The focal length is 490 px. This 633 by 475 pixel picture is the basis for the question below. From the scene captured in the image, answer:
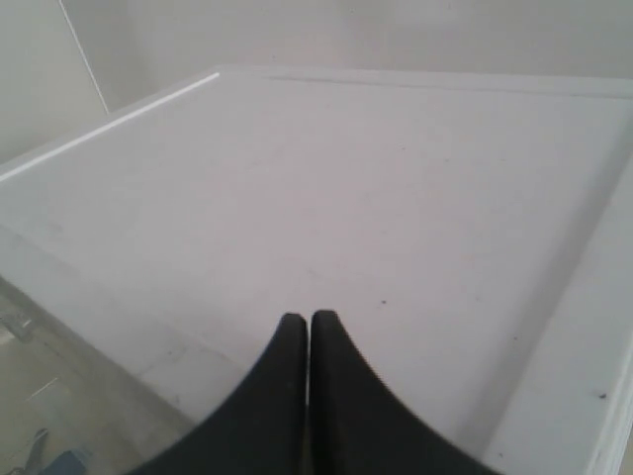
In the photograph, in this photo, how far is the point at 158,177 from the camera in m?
0.257

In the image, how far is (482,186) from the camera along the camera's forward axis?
0.195 meters

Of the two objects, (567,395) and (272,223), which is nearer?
(567,395)

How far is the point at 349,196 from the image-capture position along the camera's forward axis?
20.7 centimetres

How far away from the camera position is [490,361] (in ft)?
0.403

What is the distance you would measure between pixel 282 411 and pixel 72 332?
112 millimetres

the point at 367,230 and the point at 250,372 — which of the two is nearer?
the point at 250,372

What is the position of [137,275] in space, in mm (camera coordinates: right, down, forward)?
(-66, 22, 182)

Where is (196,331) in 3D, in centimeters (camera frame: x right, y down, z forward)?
(-3.7, 3.5, 15.1)

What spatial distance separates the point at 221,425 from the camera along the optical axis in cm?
7.0

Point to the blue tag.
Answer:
[68, 461]

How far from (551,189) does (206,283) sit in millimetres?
132

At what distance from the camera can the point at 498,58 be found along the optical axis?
0.458 metres

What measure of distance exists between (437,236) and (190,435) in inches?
4.85

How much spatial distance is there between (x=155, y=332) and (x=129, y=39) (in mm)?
808

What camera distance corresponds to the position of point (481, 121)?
0.248 meters

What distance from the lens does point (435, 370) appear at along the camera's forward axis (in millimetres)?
124

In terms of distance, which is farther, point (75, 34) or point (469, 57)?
point (75, 34)
